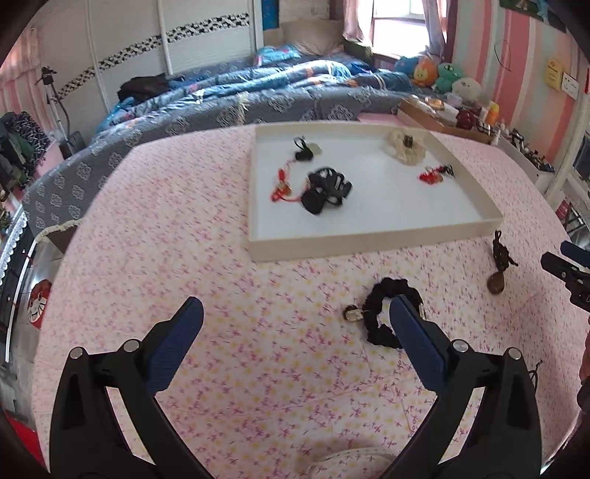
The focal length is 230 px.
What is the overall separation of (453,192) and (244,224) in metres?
0.31

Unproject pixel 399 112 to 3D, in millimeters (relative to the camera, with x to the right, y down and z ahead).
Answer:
(381, -447, 681)

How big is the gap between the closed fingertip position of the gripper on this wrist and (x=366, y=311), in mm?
77

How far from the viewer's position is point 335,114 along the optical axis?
675mm

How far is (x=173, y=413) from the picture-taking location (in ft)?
0.40

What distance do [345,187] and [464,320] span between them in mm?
192

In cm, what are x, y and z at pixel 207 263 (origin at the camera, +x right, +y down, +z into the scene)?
(-8.8, 2.8, 21.7)

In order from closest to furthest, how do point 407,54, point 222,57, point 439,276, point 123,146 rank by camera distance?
point 439,276 < point 123,146 < point 407,54 < point 222,57

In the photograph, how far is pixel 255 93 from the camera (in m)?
0.69

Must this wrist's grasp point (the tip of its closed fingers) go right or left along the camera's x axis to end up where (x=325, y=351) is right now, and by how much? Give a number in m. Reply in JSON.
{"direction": "right", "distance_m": 0.024}

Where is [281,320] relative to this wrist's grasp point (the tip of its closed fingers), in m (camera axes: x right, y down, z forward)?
(-0.011, 0.036, 0.051)

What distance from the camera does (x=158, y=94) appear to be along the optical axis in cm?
142.2

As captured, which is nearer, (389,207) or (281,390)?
(281,390)

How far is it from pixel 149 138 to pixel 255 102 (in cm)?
37.3

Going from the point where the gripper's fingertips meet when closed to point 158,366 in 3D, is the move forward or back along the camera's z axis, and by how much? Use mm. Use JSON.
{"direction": "back", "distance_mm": 71}

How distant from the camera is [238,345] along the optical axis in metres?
0.17

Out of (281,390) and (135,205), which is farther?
(135,205)

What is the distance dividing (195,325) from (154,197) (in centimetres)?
26.8

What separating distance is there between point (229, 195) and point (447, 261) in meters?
0.28

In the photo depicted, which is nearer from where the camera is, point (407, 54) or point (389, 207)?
point (389, 207)

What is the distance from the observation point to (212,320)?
0.588ft

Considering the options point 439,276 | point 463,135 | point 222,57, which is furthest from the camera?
point 222,57

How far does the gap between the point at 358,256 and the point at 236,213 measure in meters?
0.14

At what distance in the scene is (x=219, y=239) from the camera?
236 mm

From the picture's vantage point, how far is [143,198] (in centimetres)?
28.6

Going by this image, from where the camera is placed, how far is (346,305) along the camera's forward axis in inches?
7.42

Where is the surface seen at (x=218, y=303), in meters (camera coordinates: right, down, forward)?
(-0.068, 0.061, 0.190)
